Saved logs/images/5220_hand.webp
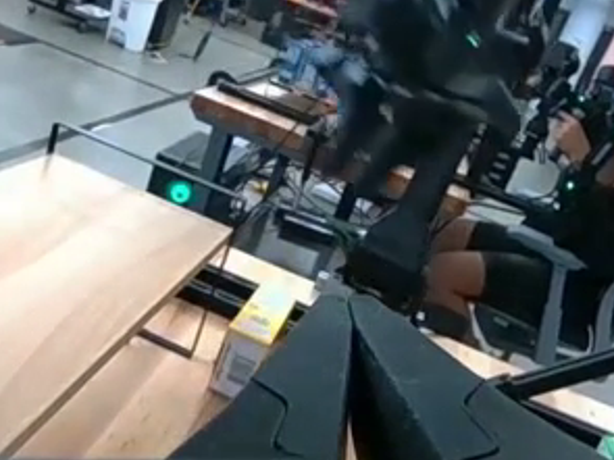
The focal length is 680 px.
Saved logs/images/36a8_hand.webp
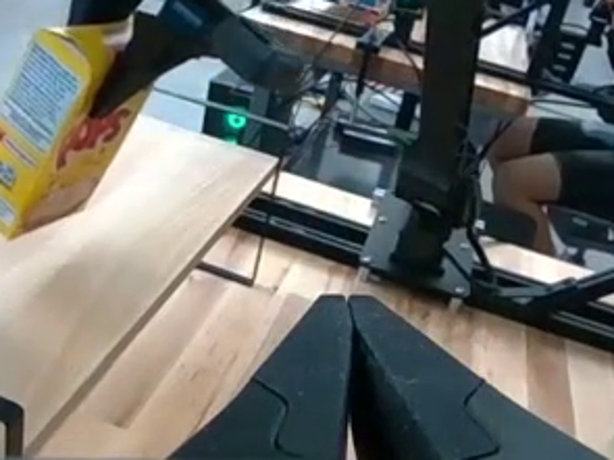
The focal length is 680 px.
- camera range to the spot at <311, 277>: 75.2 cm
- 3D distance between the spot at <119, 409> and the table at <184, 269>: 15.1 cm
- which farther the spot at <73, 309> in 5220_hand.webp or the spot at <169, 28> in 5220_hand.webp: the spot at <169, 28> in 5220_hand.webp
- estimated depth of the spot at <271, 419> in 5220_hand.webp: 6.6 cm
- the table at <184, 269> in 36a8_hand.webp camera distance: 45.8 cm
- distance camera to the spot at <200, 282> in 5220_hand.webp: 80.7 cm
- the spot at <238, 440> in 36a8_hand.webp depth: 6.2 cm
